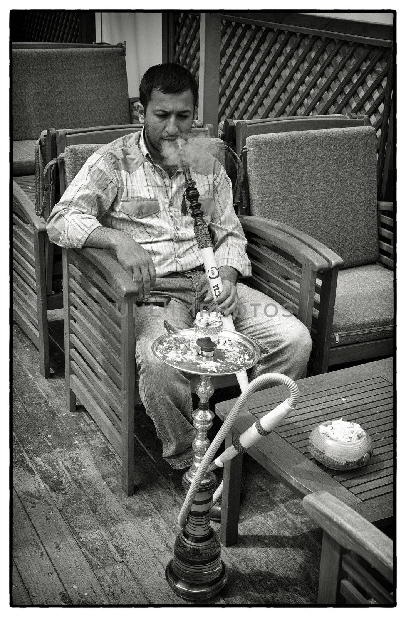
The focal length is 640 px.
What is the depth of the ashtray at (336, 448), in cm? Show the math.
Endpoints: (307, 445), (372, 445)
Real span ≈ 15.8 cm
Span in the image = 372 - 307 = 65 px
Distance = focal length × real span / span in the image = 640 × 15.8 / 65 = 155.6 cm
